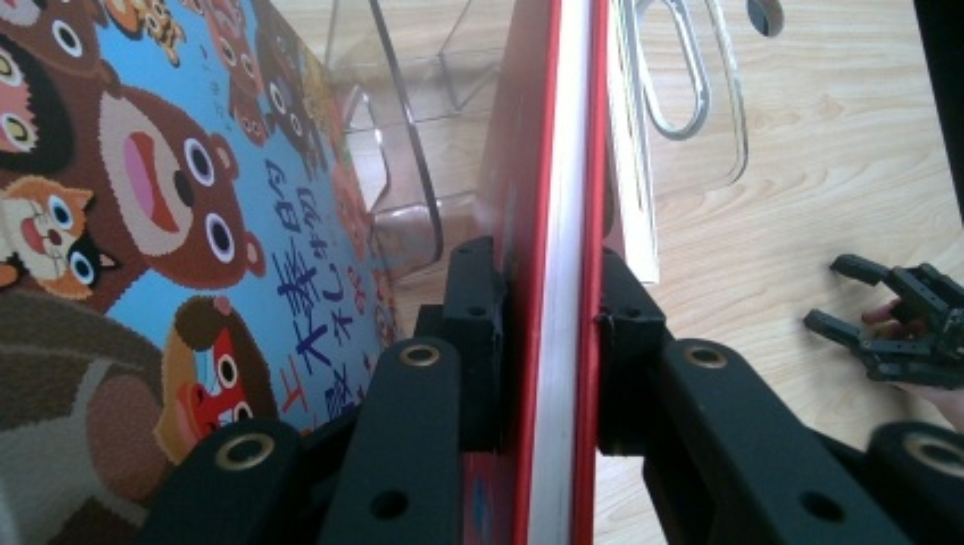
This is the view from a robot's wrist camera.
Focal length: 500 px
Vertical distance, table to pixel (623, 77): 5.4 inches
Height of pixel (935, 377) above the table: 2.7 inches
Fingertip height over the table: 8.6 inches
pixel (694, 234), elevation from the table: 0.0 inches
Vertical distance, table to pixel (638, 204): 5.3 inches
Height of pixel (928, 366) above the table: 2.7 inches
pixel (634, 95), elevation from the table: 5.3 inches
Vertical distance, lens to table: 12.5 inches
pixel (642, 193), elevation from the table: 5.3 inches
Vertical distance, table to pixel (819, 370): 0.0 inches
